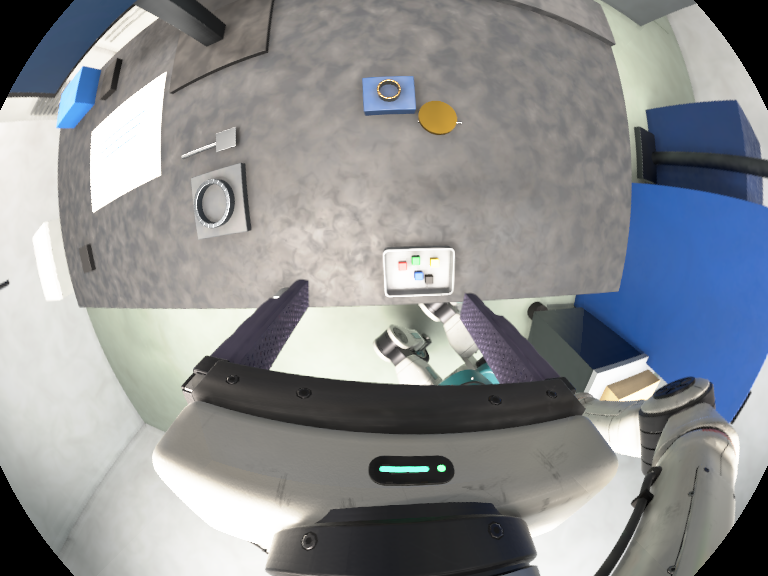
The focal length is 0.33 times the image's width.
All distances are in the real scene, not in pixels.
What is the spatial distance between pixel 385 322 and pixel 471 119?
3.776 feet

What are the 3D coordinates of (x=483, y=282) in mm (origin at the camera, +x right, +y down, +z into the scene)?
(203, -11, 494)

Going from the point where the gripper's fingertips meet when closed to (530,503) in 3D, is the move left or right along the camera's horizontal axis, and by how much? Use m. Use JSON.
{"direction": "right", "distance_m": 0.030}

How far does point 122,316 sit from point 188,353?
957 mm

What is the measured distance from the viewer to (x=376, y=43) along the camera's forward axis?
328mm

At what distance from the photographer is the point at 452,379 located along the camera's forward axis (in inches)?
23.70

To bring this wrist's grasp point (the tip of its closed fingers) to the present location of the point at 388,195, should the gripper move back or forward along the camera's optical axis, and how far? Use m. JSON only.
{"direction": "forward", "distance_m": 0.232}

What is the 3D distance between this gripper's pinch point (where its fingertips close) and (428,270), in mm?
292

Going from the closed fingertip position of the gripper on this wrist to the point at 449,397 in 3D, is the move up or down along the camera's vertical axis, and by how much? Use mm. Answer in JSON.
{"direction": "down", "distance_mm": 24}

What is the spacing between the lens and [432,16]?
296 mm

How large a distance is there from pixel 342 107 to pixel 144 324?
2373mm

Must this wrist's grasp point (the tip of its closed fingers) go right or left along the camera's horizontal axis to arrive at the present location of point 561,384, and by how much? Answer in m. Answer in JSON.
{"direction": "right", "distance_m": 0.065}

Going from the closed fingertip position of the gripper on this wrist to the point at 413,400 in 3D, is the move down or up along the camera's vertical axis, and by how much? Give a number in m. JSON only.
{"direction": "down", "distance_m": 0.023}

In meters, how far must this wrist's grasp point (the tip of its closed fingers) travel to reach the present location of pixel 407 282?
0.290

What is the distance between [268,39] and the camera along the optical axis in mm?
309

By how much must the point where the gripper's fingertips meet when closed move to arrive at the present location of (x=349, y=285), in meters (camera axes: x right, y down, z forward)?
(-0.070, -0.015, 0.294)

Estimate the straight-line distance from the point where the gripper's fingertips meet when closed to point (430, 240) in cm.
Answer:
29.0

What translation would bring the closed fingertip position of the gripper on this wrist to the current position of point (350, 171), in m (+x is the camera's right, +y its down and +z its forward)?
(-0.063, -0.220, 0.217)

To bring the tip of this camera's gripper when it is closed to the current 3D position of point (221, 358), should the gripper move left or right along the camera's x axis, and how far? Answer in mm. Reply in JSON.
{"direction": "left", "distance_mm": 71}

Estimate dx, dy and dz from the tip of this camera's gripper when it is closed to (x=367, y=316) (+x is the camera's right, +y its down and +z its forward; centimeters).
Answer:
(-9.3, 14.7, 118.7)
